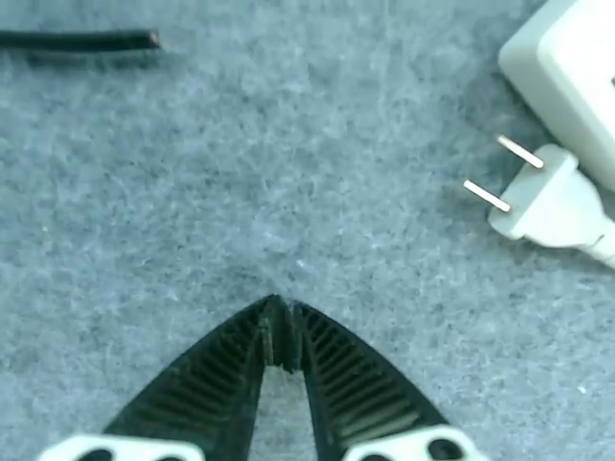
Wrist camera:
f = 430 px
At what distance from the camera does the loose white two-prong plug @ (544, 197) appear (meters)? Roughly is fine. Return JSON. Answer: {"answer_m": 0.10}
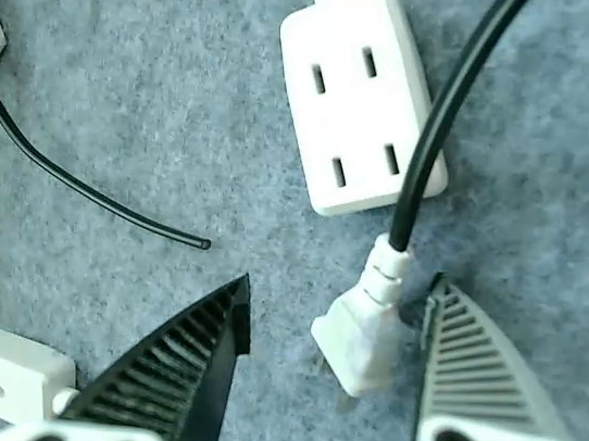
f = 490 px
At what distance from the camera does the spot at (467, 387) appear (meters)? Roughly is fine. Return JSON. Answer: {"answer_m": 0.09}
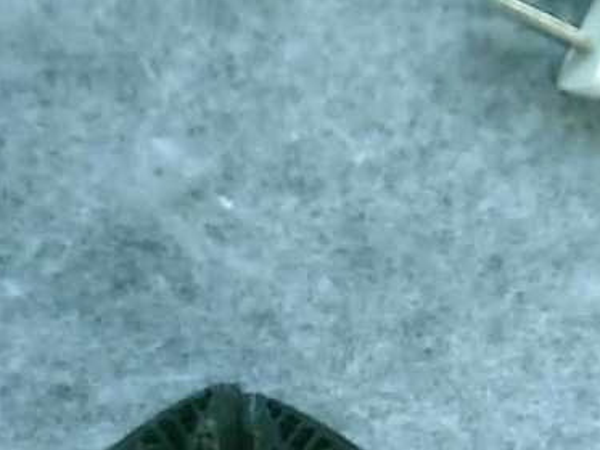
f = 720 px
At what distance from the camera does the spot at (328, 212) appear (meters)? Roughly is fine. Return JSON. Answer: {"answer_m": 0.11}
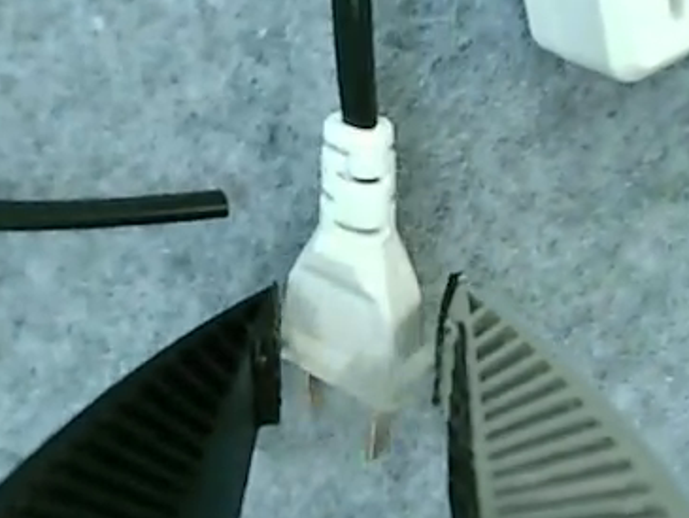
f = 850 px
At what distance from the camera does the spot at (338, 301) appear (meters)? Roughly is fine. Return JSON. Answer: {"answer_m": 0.12}
